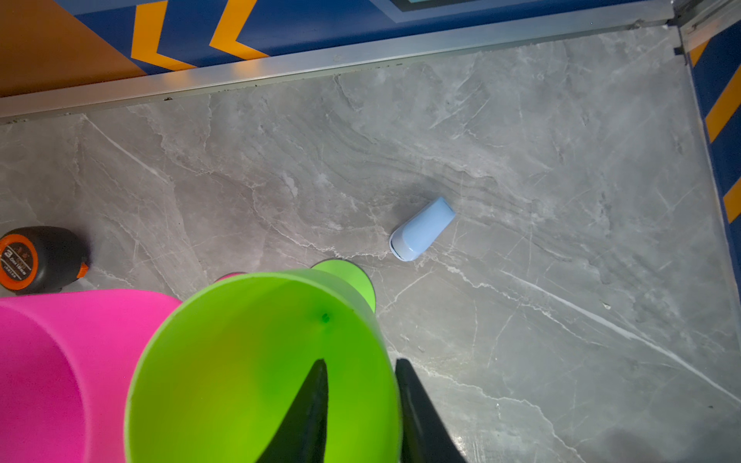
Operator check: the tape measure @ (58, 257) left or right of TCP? Left.
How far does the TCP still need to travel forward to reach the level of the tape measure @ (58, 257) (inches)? Around 5.0 in.
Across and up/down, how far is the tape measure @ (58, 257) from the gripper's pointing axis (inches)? 10.6 in left, 1.5 in down.
